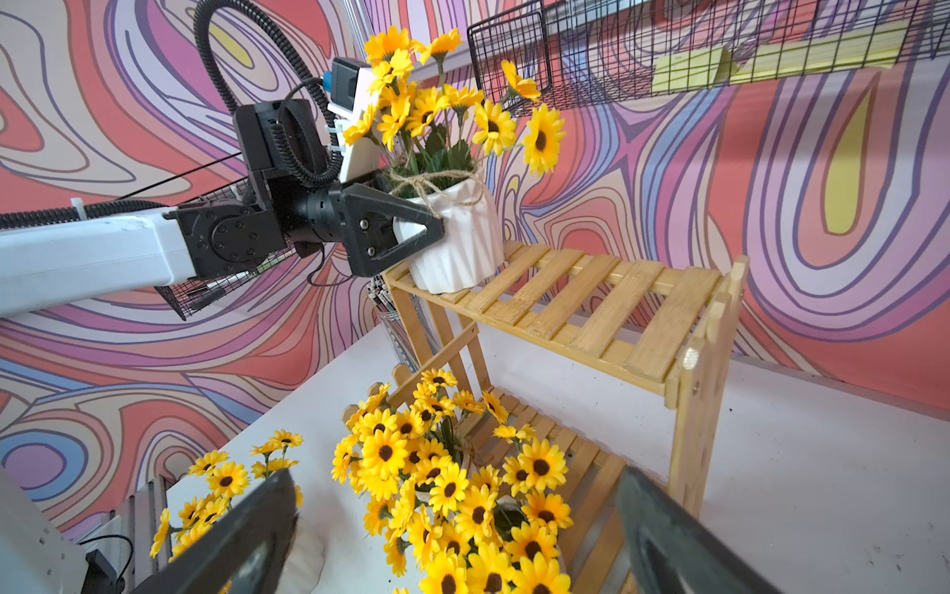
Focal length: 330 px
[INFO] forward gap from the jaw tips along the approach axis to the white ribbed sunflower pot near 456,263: 202 mm
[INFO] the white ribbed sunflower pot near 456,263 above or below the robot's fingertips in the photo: Above
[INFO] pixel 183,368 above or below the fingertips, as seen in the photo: Above
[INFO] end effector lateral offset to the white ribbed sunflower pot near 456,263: Left: 4 mm
